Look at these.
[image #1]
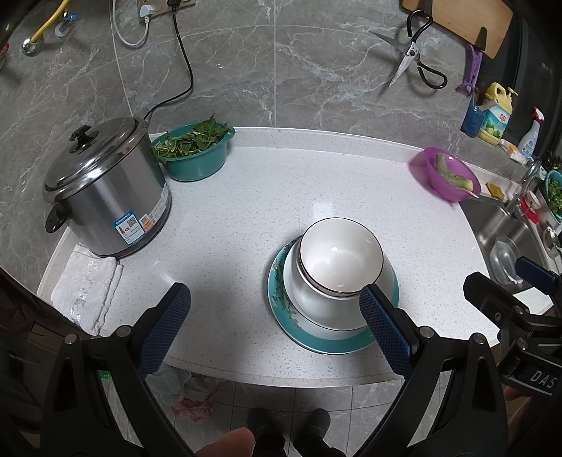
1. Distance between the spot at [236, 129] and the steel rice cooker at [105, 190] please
Around 40.0 centimetres.
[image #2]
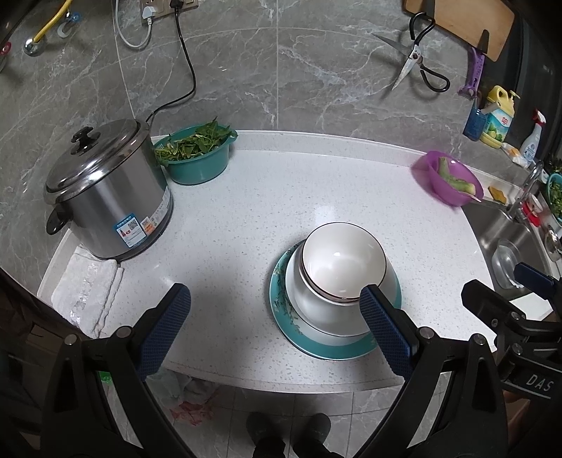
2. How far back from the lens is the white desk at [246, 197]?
Around 48.6 centimetres.
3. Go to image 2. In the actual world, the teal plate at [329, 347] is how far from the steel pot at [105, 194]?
Around 41.8 centimetres.
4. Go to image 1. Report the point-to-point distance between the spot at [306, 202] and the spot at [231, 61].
Around 39.7 centimetres.
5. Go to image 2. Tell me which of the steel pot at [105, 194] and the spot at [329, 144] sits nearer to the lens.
The steel pot at [105, 194].
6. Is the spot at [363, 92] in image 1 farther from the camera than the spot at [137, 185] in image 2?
Yes.
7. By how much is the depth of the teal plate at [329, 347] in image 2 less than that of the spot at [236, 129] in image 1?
29.5 centimetres.
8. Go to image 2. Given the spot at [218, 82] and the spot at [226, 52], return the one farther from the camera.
The spot at [218, 82].
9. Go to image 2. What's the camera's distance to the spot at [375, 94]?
Around 40.6 centimetres.
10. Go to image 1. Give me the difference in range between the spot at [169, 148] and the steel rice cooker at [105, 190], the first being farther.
Around 20.7 centimetres.
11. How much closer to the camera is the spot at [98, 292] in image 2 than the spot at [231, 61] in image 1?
9.9 centimetres.
